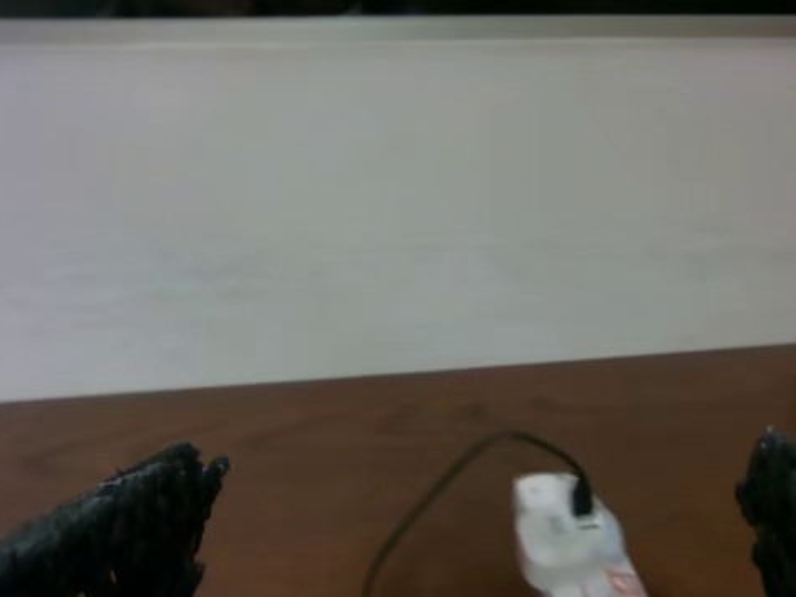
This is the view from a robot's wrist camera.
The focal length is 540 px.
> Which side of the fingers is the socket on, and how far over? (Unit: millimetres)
Right: 70 mm
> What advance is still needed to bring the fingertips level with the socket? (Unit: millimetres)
189 mm
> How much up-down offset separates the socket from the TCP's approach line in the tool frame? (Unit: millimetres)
Down: 228 mm
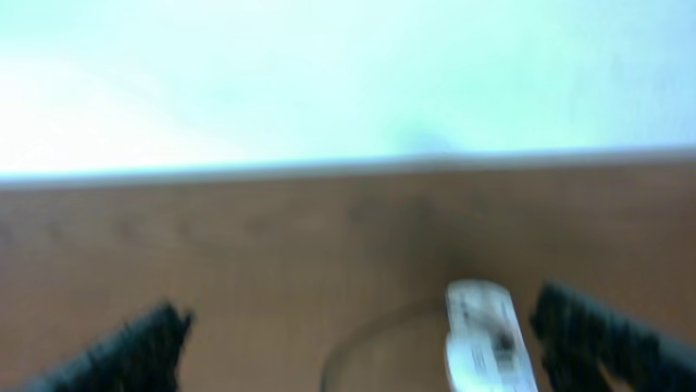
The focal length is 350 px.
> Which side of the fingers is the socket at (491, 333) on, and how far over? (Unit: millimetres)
Right: 141 mm
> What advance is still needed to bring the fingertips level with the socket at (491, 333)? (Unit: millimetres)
183 mm
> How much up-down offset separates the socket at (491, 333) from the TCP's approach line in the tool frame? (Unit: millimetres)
Down: 194 mm
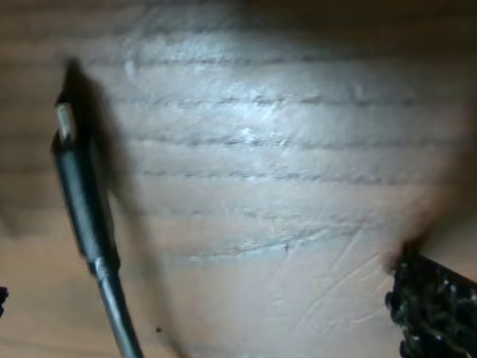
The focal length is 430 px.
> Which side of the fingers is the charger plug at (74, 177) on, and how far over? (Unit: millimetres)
Left: 16 mm
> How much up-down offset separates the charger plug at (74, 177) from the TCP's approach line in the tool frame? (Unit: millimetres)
Up: 38 mm
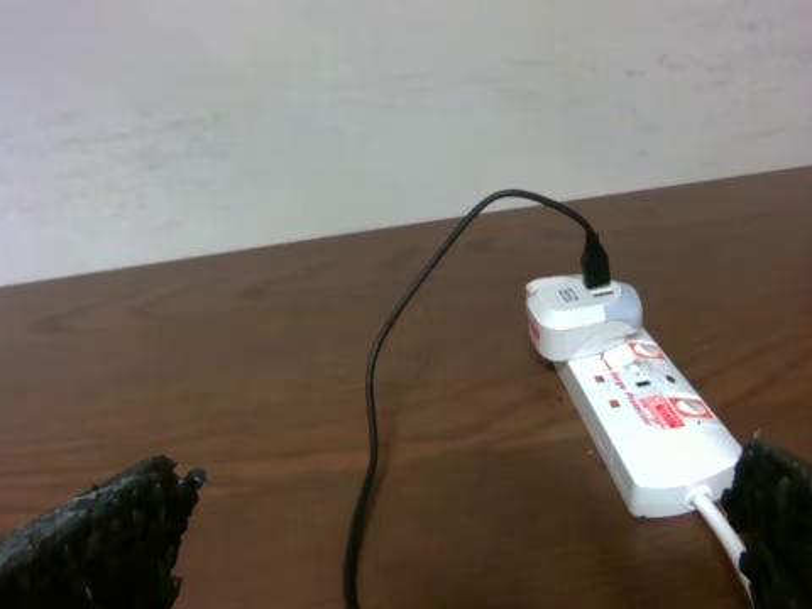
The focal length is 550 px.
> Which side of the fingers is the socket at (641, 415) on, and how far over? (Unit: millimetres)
Right: 108 mm
